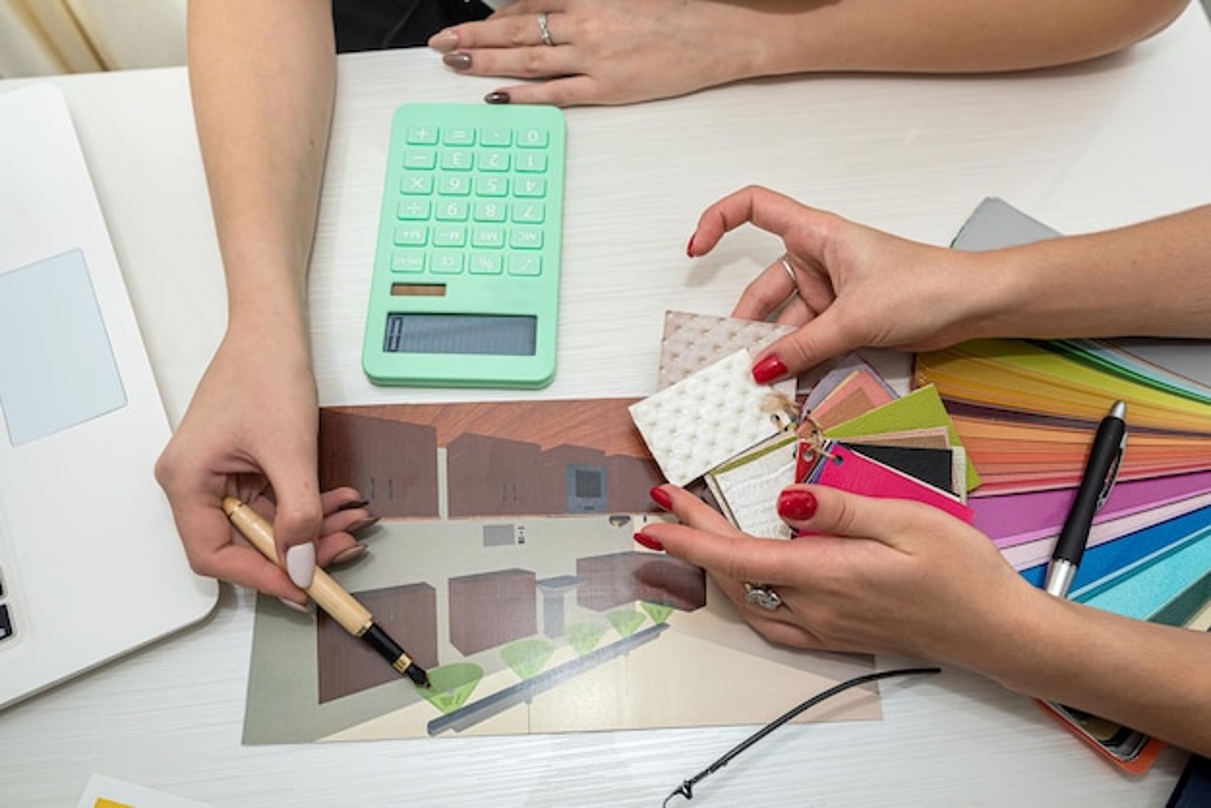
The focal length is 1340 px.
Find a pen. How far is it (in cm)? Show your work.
Pixel: (329, 596)
Opposite edges: (223, 499), (430, 687)
Size in pixels = sqrt((430 - 223)^2 + (687 - 499)^2) = 280 px
True size: about 12.5 cm
Distance from the camera = focal length * true size / size in pixels = 1340 * 12.5 / 280 = 59.8 cm
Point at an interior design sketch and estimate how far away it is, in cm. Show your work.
Pixel: (502, 580)
Opposite edges: (258, 604), (867, 662)
Size in pixels = sqrt((867 - 258)^2 + (662 - 604)^2) = 612 px
True size: about 28.3 cm
Distance from the camera = focal length * true size / size in pixels = 1340 * 28.3 / 612 = 62.0 cm
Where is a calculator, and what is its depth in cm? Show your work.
Pixel: (469, 248)
Opposite edges: (449, 385), (488, 105)
Size in pixels = sqrt((488 - 449)^2 + (385 - 105)^2) = 283 px
True size: about 14.5 cm
Distance from the camera = focal length * true size / size in pixels = 1340 * 14.5 / 283 = 68.7 cm
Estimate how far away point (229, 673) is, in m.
0.602
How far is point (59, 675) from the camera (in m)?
0.591
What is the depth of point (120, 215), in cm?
70.0
